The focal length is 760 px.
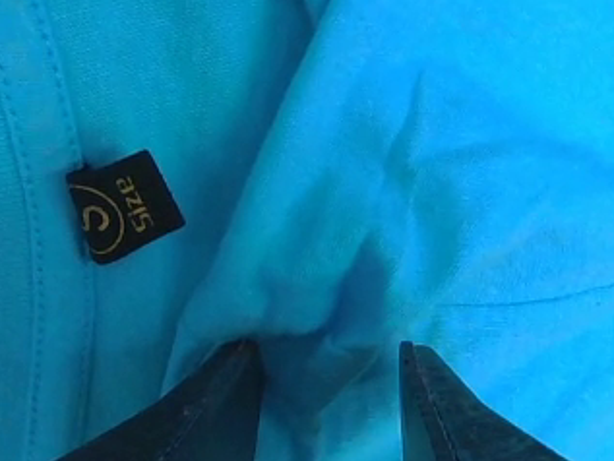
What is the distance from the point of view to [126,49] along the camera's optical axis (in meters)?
0.125

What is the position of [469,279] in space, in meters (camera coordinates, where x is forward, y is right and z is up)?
(0.146, 0.032, -0.010)

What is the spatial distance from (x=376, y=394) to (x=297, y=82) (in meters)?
0.064

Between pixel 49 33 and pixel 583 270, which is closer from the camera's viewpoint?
pixel 49 33

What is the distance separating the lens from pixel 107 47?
12.4 cm

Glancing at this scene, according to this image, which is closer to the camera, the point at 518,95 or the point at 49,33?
the point at 49,33

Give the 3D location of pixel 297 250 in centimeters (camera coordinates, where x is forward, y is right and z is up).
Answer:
(13.6, -0.2, -0.4)

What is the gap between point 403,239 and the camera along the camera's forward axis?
139mm

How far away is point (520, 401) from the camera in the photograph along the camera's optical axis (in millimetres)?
170

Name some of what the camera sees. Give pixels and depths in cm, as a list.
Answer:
- t-shirt (603,90): 15.4 cm
- small dark label (124,206): 12.5 cm

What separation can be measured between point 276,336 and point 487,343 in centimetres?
4.7

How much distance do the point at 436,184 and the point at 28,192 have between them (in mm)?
70

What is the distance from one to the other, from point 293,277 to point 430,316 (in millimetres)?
30

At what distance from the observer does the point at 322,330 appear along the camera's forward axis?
5.64 inches

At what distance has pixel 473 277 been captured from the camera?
0.482 ft

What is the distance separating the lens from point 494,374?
0.164m

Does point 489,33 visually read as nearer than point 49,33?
No

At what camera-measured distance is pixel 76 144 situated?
0.414 ft
